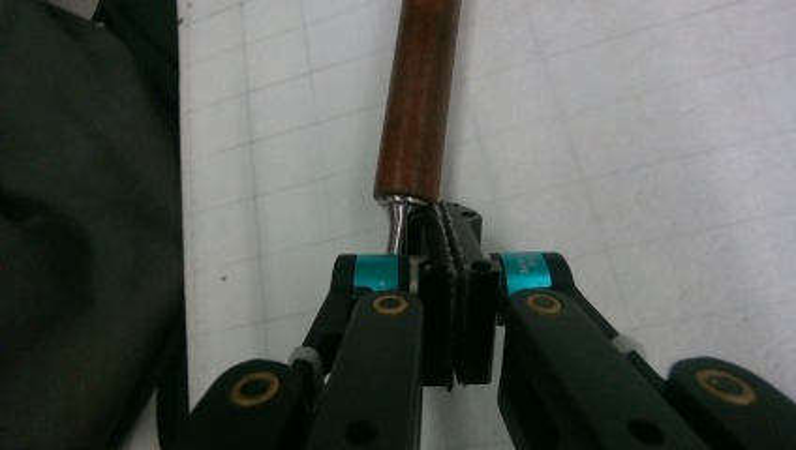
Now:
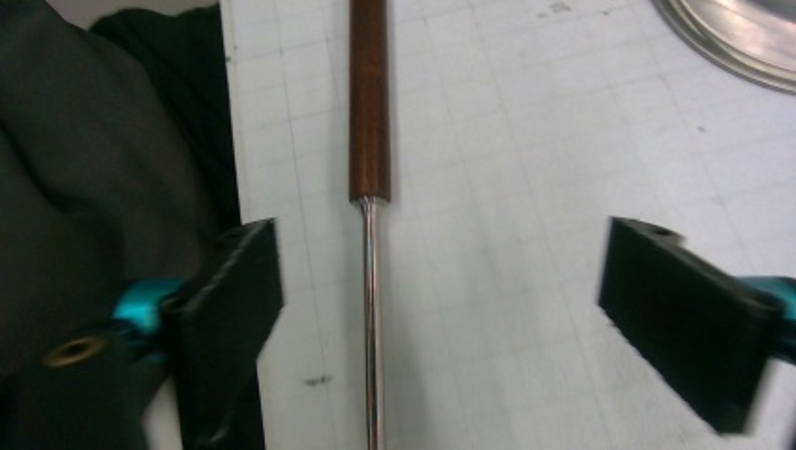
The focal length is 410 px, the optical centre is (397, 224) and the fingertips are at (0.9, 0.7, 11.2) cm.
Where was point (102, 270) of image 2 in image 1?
[60, 285]
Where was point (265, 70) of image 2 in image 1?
[221, 30]
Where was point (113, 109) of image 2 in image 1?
[87, 98]
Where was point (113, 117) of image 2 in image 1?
[86, 107]
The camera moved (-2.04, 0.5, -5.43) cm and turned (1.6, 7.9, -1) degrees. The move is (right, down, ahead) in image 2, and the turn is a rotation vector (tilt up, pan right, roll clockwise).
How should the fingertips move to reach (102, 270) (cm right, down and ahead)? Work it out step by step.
Match in image 1: (60, 285)
Lens distortion: small
Corrected for the turn = (60, 285) rotated by (-1.6, -7.9, 1) degrees = (-51, 299)
Disparity in x = -51 − 102 = -153 px
Pixels from centre = -51 − 397 = -448 px
Depth = (focal length × move right − pixels from centre × move ahead) ÷ disparity = (410 × (-2.04) − (-448) × (-5.43)) ÷ (-153) = (-836.4 − 2432.64) ÷ (-153) = -3269.04 ÷ (-153) = 21.4 cm
Right of the camera ≈ -15.6 cm
Down from the camera ≈ 2.5 cm
Offset = (right, down, depth) − fingertips = (-15.6, 2.5, 21.4) − (0.9, 0.7, 11.2) = (-16.5, 1.8, 10.2) cm
Would closing now pinch that exact spot? no
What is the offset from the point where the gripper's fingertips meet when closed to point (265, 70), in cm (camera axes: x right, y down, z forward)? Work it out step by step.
Match in image 1: (221, 30)
Lens distortion: small
Corrected for the turn = (221, 30) rotated by (-1.6, -7.9, 1) degrees = (156, 27)
Disparity in x = 156 − 265 = -109 px
Pixels from centre = 156 − 397 = -241 px
Depth = (focal length × move right − pixels from centre × move ahead) ÷ disparity = (410 × (-2.04) − (-241) × (-5.43)) ÷ (-109) = (-836.4 − 1308.63) ÷ (-109) = -2145.03 ÷ (-109) = 19.7 cm
Right of the camera = (x − centre x) × depth ÷ focal length = (265 − 397) × 19.7 ÷ 410 = -6.3 cm
Down from the camera = (y − centre y) × depth ÷ focal length = (70 − 224) × 19.7 ÷ 410 = -7.4 cm
Offset = (right, down, depth) − fingertips = (-6.3, -7.4, 19.7) − (0.9, 0.7, 11.2) = (-7.2, -8.1, 8.5) cm
Would closing now pinch that exact spot? no
